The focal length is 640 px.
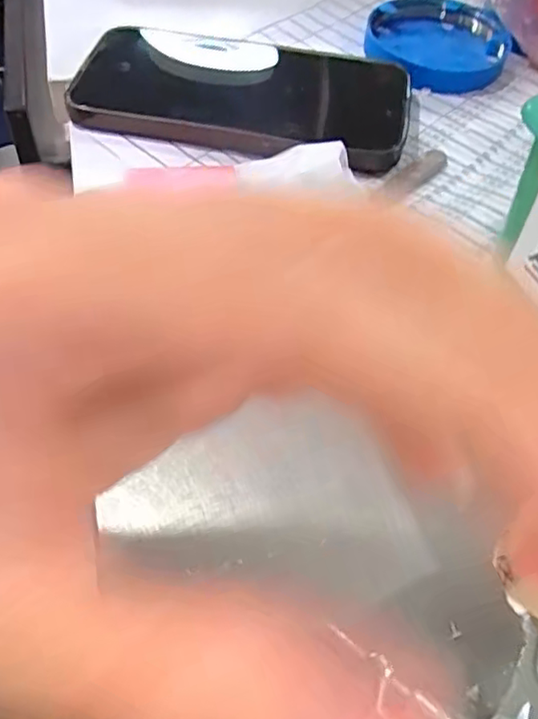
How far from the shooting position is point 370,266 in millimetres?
91

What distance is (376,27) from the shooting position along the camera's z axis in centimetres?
37.0

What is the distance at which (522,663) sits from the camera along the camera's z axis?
0.491ft

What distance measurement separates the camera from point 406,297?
96 mm

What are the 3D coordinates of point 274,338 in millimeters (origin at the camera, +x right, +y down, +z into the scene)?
(1, -3, 98)

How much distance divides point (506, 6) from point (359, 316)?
1.108 ft

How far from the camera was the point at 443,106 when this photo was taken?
330 mm

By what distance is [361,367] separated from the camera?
0.105 metres

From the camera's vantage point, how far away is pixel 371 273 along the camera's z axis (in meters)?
0.092

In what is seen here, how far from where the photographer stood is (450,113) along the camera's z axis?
0.328 m

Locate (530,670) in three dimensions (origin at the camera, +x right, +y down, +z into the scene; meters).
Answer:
(0.061, 0.072, 0.149)

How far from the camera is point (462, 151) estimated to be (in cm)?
31.2

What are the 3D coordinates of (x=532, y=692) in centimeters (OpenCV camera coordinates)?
(6.1, 7.7, 14.7)
